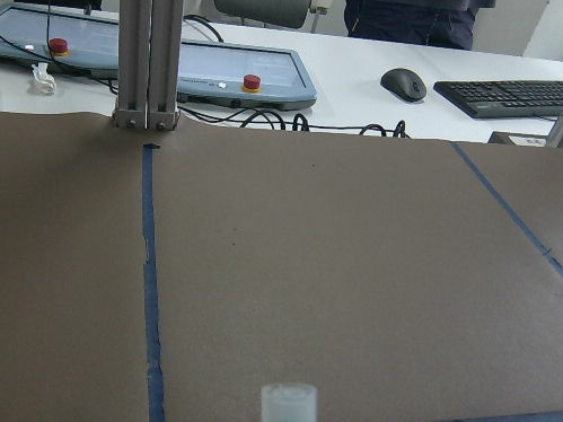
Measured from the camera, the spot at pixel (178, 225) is 47.2 cm away.
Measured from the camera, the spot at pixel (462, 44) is 147.6 cm away.
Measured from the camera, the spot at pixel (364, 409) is 35.7 cm away.
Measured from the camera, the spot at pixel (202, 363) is 35.8 cm away.
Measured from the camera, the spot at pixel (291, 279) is 44.5 cm away.
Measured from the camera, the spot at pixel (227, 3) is 220.0 cm away.
